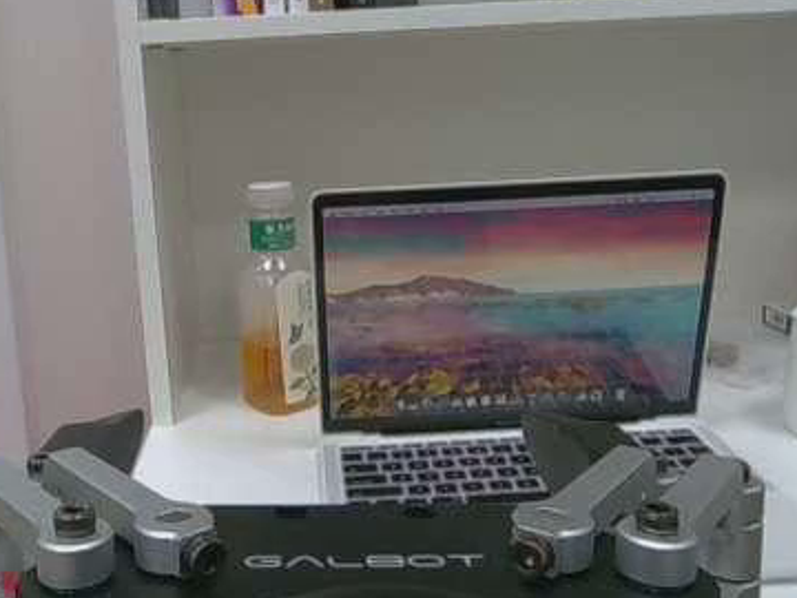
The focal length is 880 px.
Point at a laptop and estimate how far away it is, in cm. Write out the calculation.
Location: (521, 328)
Edges: (319, 348), (704, 333)
Size in the image = sqrt((704 - 319)**2 + (348 - 333)**2) = 385 px
Actual size ~ 29.6 cm
Distance from the camera = focal length * actual size / size in the image = 880 * 29.6 / 385 = 67.7 cm
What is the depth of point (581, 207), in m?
0.631
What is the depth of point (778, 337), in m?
0.903
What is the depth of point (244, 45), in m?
0.933
